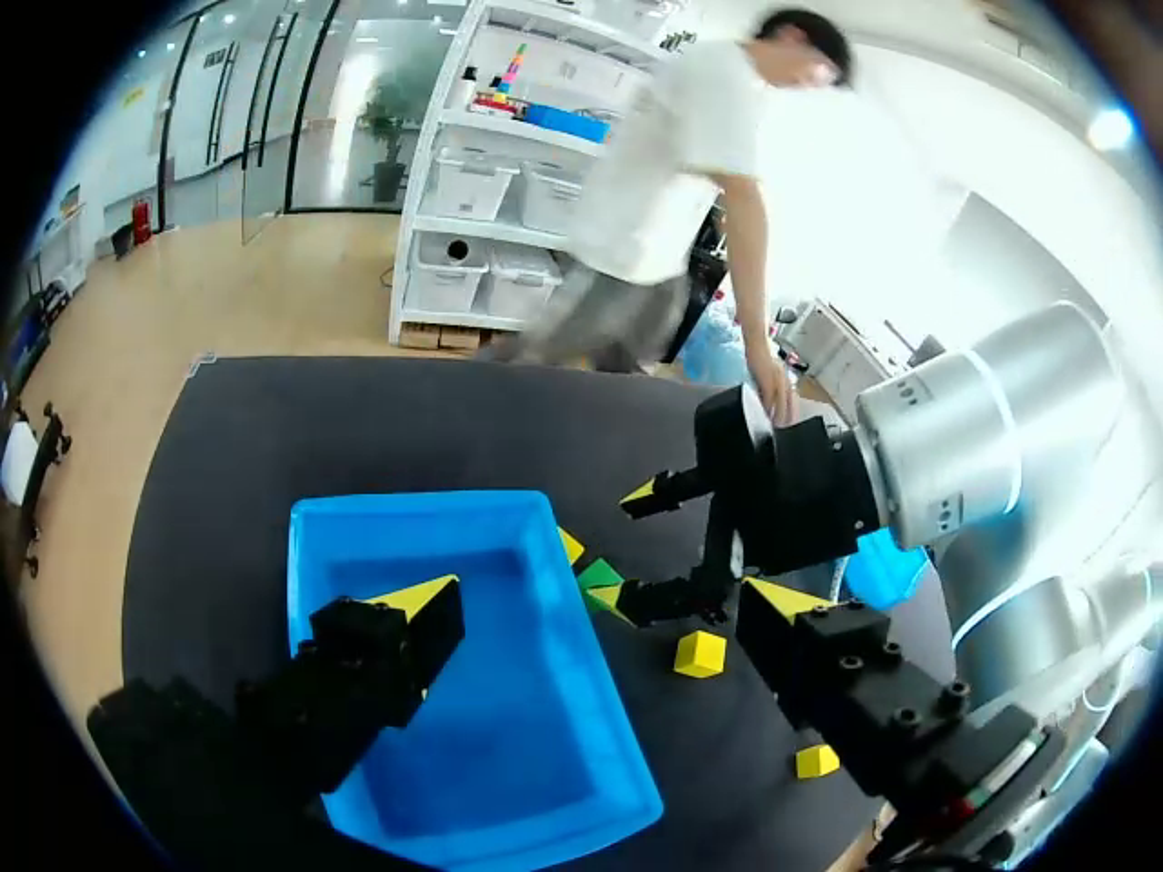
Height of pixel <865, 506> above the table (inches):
7.8
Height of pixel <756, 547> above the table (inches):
5.5
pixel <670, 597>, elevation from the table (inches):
3.7
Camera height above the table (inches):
10.9
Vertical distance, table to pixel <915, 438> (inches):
9.6
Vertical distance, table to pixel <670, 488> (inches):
2.7
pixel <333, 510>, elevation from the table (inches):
2.6
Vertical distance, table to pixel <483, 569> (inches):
0.0
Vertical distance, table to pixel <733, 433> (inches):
7.2
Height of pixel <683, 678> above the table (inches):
0.0
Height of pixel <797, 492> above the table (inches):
7.0
